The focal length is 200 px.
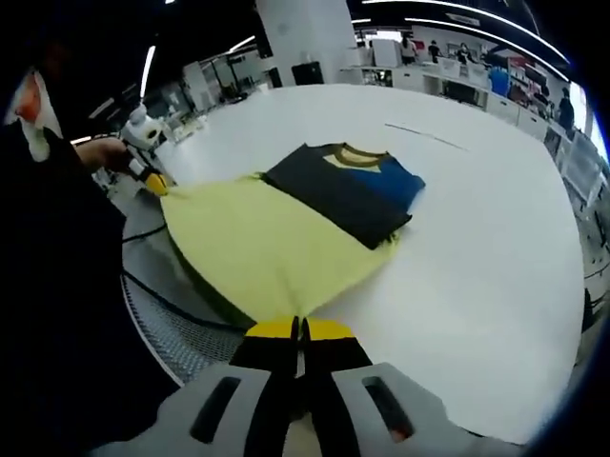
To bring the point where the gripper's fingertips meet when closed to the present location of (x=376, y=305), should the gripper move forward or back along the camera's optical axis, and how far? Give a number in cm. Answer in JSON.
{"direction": "forward", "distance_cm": 9.7}

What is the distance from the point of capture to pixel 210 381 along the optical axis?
0.158 feet

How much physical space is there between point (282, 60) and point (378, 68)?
5.585 ft

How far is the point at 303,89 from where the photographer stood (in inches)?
45.62

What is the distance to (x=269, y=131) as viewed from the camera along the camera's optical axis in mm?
684

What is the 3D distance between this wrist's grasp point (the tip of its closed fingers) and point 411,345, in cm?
14.9

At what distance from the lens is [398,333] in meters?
0.193

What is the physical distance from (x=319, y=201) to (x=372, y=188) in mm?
100

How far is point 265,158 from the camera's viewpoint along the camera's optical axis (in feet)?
1.758

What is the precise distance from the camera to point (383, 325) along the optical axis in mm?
205

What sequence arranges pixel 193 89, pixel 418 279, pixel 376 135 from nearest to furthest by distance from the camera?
pixel 418 279, pixel 376 135, pixel 193 89

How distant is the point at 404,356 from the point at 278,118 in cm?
89.4

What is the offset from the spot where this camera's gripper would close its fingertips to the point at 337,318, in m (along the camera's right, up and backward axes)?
(0.033, -0.054, -0.099)

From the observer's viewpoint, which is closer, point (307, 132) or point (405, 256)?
point (405, 256)

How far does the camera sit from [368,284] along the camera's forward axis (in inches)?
9.65

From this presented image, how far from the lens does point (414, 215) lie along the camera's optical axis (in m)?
0.296

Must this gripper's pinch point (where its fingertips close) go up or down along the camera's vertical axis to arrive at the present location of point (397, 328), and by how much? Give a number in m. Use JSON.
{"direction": "down", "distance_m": 0.062}

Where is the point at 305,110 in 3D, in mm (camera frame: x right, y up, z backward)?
(18, 515, -774)

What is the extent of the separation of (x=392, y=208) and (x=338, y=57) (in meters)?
3.109

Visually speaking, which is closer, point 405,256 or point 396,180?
point 405,256

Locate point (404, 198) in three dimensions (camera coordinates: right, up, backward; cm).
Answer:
(17.6, 5.2, -31.0)

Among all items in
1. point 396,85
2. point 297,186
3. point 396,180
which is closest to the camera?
point 396,180

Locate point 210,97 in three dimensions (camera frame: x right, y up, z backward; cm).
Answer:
(-289.0, 417.7, -493.6)

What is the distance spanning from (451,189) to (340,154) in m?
0.262

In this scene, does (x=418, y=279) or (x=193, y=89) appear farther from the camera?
(x=193, y=89)

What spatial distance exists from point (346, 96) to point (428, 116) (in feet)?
1.485

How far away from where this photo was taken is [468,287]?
0.641 feet
